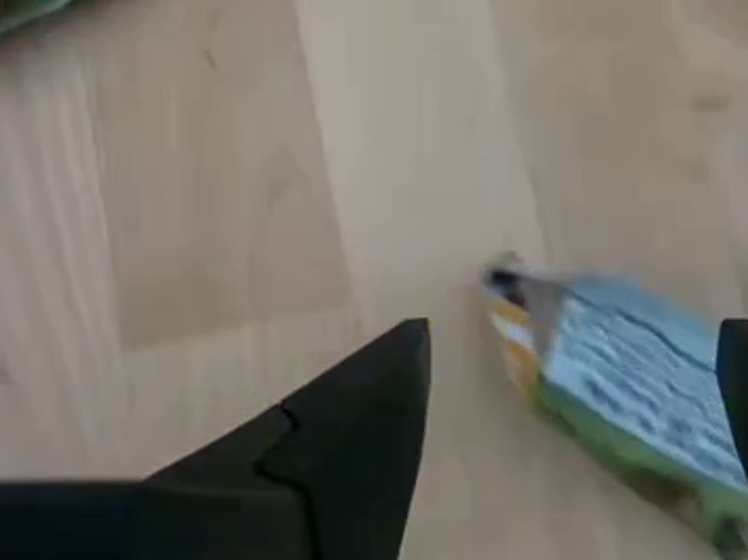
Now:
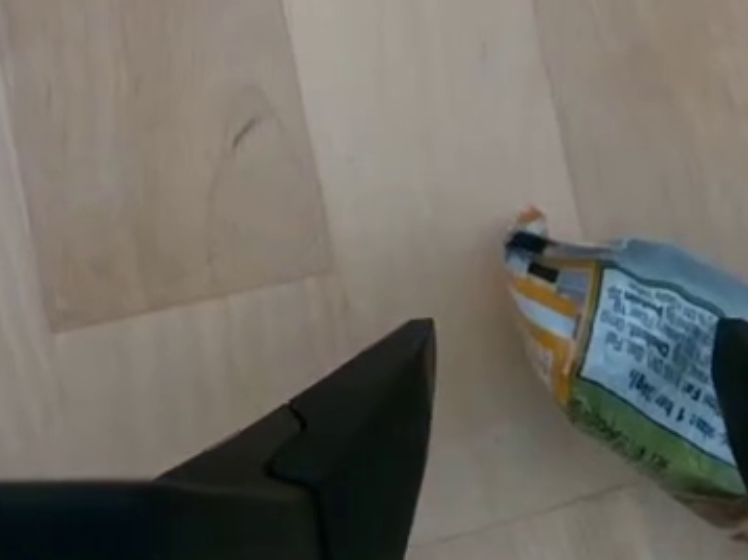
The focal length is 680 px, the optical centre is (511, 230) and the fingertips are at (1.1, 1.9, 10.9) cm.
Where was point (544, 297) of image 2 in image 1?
[517, 320]
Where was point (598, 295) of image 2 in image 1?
[558, 318]
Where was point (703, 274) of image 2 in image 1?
[645, 300]
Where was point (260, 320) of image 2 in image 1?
[290, 341]
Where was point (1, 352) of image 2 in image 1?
[86, 365]
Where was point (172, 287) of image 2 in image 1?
[220, 316]
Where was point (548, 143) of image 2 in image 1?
[521, 197]
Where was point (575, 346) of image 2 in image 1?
[541, 358]
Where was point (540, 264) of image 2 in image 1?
[514, 294]
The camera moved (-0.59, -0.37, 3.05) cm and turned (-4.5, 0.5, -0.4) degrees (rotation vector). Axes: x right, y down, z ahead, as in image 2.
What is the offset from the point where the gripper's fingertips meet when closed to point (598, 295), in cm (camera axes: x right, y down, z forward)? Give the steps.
In image 1: (558, 318)
Lens distortion: small
Without the rotation = (558, 318) rotated by (4.5, -0.5, 0.4) degrees = (551, 264)
Disparity in x = 551 - 598 = -47 px
Pixels from centre = 551 - 511 = 40 px
Depth = (focal length * move right - pixels from centre * move ahead) / disparity = (680 * (-0.59) - 40 * 3.05) / (-47) = (-401.2 - 122) / (-47) = -523.2 / (-47) = 11.1 cm
Right of the camera = (x - centre x) * depth / focal length = (598 - 511) * 11.1 / 680 = 1.4 cm
Down from the camera = (y - centre y) * depth / focal length = (295 - 230) * 11.1 / 680 = 1.1 cm
Offset = (right, down, depth) - fingertips = (1.4, 1.1, 11.1) - (1.1, 1.9, 10.9) = (0.3, -0.8, 0.2) cm
Between the fingers? yes
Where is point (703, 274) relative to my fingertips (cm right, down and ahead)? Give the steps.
In image 1: (645, 300)
Lens distortion: small
Without the rotation = (645, 300) rotated by (4.5, -0.5, 0.4) degrees = (638, 247)
Disparity in x = 638 - 703 = -65 px
Pixels from centre = 638 - 511 = 127 px
Depth = (focal length * move right - pixels from centre * move ahead) / disparity = (680 * (-0.59) - 127 * 3.05) / (-65) = (-401.2 - 387.35) / (-65) = -788.55 / (-65) = 12.1 cm
Right of the camera = (x - centre x) * depth / focal length = (703 - 511) * 12.1 / 680 = 3.4 cm
Down from the camera = (y - centre y) * depth / focal length = (274 - 230) * 12.1 / 680 = 0.8 cm
Offset = (right, down, depth) - fingertips = (3.4, 0.8, 12.1) - (1.1, 1.9, 10.9) = (2.3, -1.1, 1.2) cm
Between the fingers? maybe
